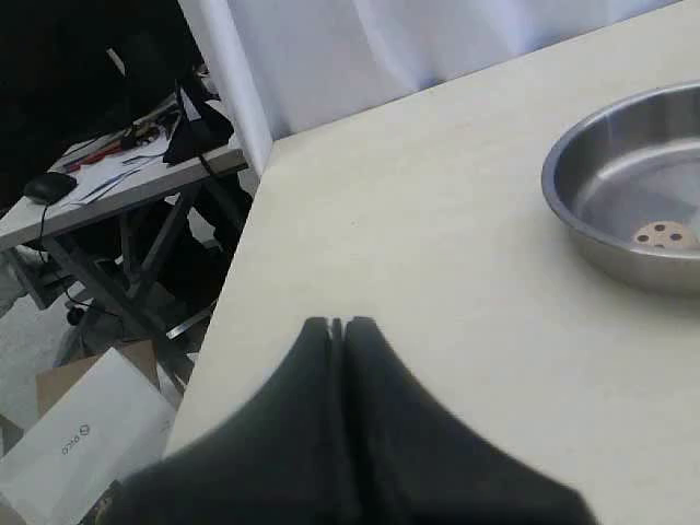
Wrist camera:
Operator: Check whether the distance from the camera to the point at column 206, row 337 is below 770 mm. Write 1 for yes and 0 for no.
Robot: 1
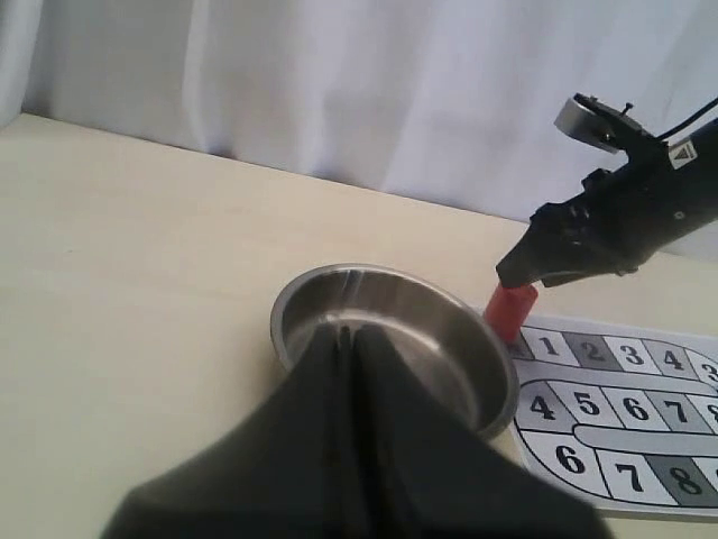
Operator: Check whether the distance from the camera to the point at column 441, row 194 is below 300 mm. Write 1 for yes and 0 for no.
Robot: 0
